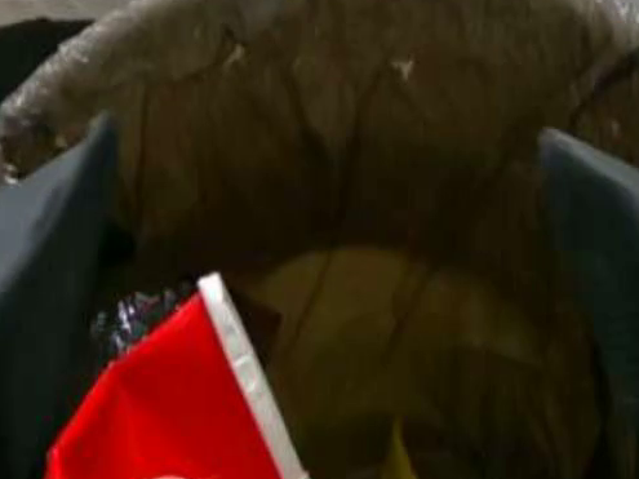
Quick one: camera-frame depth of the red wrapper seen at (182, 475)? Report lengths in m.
0.201 metres
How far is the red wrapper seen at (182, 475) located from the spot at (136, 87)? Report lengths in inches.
3.9 inches
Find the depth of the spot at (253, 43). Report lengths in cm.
21.1 centimetres
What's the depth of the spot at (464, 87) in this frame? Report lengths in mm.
203 millimetres
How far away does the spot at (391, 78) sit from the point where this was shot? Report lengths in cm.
21.3 centimetres
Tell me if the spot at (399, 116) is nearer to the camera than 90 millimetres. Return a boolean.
false
